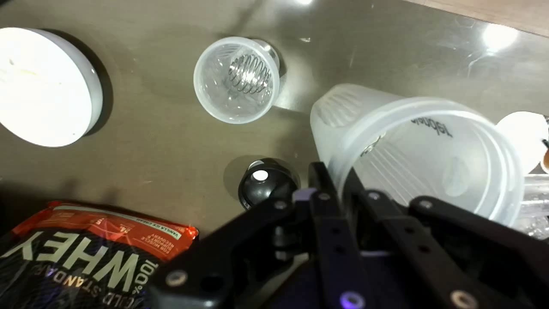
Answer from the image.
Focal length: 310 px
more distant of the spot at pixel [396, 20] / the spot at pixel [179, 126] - the spot at pixel [179, 126]
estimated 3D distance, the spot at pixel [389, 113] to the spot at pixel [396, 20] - 32.0 cm
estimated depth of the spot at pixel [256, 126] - 49.6 cm
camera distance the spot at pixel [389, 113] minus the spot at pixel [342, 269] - 7.6 cm
